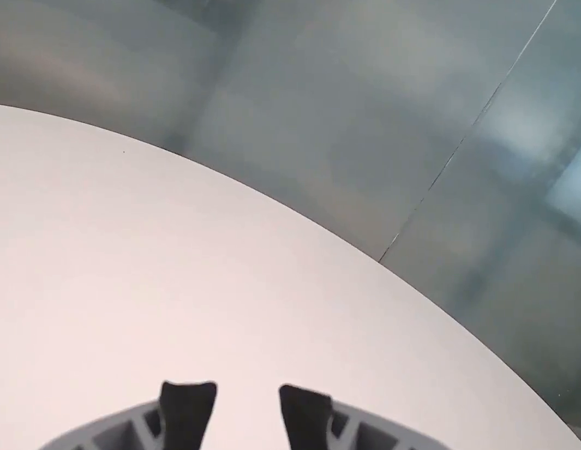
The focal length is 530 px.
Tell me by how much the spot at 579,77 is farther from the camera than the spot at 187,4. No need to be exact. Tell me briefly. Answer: Approximately 226mm.
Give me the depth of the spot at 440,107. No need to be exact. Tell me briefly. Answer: It's about 974mm away.
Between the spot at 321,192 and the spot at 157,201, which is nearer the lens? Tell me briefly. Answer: Looks like the spot at 157,201.
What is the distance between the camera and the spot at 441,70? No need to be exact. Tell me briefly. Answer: That's 943mm.
